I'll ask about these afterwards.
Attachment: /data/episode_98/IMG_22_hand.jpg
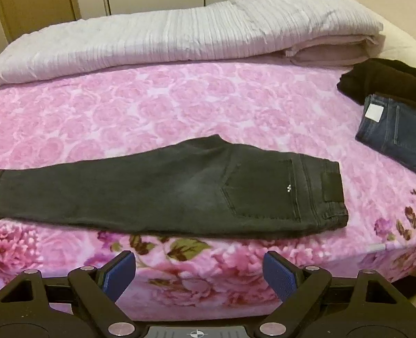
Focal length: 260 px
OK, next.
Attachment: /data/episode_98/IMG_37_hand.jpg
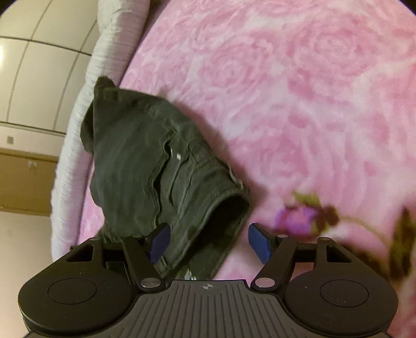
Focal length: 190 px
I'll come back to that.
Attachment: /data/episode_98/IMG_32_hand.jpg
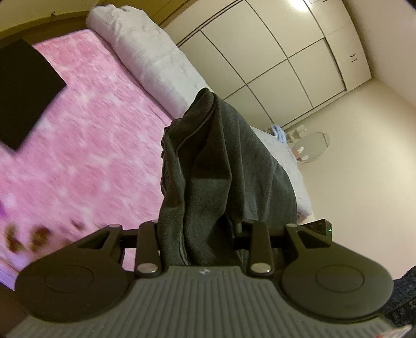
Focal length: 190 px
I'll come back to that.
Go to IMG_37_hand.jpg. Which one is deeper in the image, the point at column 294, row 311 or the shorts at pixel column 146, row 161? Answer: The shorts at pixel column 146, row 161.
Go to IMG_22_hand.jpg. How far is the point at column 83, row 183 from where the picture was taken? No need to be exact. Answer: 57 centimeters.
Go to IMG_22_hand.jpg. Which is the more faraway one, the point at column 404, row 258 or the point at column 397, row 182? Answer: The point at column 397, row 182.
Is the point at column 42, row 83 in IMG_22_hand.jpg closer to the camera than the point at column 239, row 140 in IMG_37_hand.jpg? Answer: No.
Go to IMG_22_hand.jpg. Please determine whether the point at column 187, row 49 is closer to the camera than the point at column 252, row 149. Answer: No.
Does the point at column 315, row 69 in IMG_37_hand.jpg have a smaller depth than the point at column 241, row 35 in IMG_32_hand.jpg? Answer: Yes.
